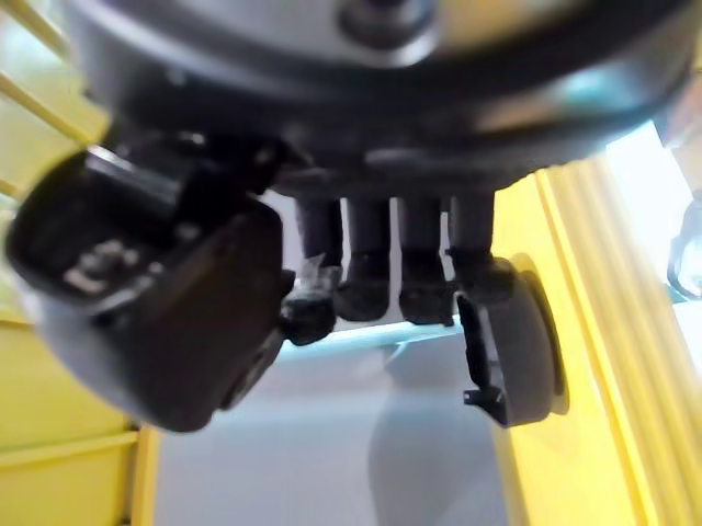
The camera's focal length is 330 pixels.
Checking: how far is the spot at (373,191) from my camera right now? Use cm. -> 7.9 cm
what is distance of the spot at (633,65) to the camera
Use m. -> 0.047 m
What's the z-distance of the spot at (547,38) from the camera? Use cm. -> 4.4 cm
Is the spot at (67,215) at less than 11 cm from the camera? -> yes
